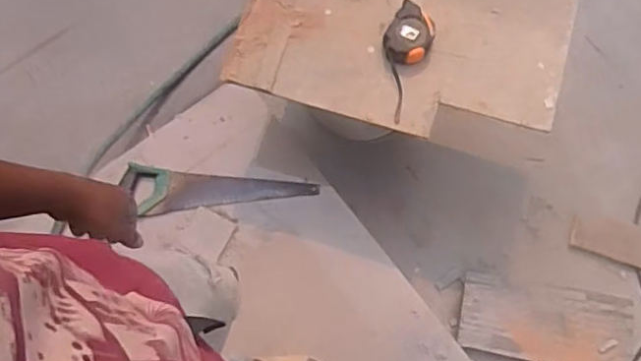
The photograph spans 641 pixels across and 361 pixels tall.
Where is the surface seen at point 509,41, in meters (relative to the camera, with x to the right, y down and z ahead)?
(0.355, -0.260, 1.164)

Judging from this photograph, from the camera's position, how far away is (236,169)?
1.418 meters

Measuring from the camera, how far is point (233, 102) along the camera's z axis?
1441mm

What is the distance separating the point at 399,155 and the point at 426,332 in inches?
16.57

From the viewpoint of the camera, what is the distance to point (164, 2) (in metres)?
1.636

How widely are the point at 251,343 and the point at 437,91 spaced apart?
0.646 meters

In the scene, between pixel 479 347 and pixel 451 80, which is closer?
pixel 451 80

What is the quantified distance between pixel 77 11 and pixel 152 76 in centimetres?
28.0

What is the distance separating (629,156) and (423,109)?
66.5 cm

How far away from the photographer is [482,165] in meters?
1.497

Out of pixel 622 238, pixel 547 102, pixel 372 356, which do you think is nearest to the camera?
pixel 547 102

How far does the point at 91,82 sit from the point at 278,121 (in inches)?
18.93

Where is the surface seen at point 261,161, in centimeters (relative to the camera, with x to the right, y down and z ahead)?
(-14.2, -4.5, 149.4)

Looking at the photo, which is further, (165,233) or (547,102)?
(165,233)

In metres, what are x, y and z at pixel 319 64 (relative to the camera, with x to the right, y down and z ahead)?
(-0.003, -0.219, 1.181)

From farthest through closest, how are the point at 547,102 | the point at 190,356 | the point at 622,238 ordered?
1. the point at 622,238
2. the point at 547,102
3. the point at 190,356

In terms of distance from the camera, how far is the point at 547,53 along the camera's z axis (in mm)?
1160

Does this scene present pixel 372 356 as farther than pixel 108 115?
No

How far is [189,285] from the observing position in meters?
0.730

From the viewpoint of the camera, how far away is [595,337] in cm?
135.2

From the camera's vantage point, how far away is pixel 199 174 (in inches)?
55.44

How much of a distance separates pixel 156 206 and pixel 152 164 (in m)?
0.100

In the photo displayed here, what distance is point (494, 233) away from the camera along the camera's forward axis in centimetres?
144.2
